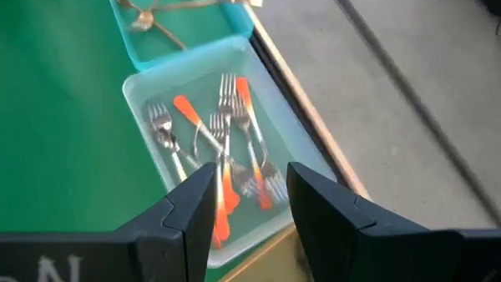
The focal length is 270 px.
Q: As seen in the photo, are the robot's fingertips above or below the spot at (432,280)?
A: In the photo, the robot's fingertips are above the spot at (432,280).
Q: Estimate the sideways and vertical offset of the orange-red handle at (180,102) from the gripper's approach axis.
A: Go 0.091m left and 0.050m down.
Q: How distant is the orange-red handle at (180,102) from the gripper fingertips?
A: 0.328m away.
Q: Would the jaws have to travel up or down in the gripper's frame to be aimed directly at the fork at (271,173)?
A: Move the gripper down.
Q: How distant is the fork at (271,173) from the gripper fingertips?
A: 0.292m away.
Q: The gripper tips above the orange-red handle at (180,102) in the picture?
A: No.
